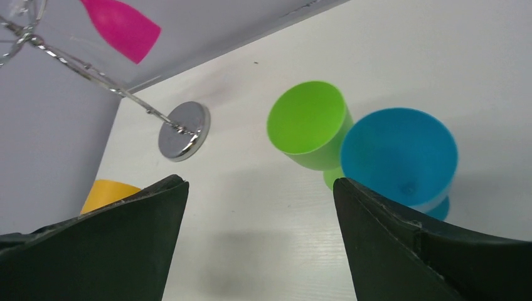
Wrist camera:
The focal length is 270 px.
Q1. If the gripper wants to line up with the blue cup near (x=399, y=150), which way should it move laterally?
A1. right

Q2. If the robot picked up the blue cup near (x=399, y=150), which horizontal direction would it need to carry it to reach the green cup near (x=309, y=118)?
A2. left

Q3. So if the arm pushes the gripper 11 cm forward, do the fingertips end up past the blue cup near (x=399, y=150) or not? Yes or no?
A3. yes

